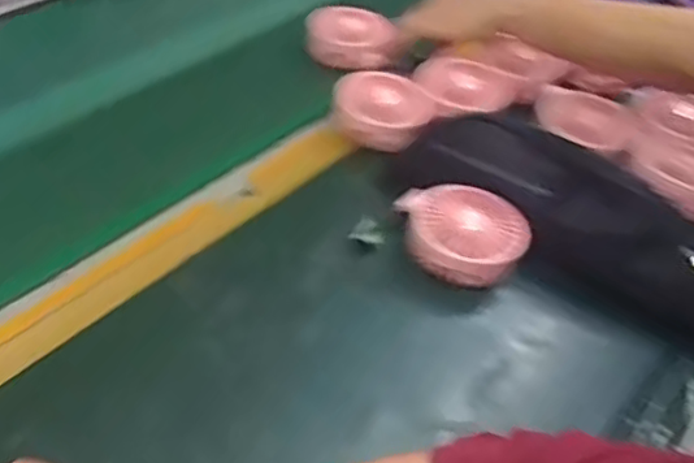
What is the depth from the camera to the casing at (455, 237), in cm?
62.5
